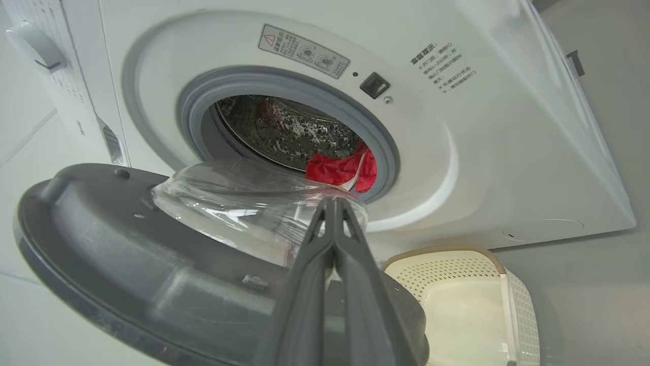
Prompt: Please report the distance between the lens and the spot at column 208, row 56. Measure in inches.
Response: 8.6 in

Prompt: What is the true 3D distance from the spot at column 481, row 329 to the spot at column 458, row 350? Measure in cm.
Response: 6.3 cm

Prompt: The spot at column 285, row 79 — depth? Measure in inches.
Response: 8.4 in

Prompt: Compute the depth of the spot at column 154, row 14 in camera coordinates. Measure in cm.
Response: 19.5 cm

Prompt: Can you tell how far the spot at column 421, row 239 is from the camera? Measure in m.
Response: 0.390 m

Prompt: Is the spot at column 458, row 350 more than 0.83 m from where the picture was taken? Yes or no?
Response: no

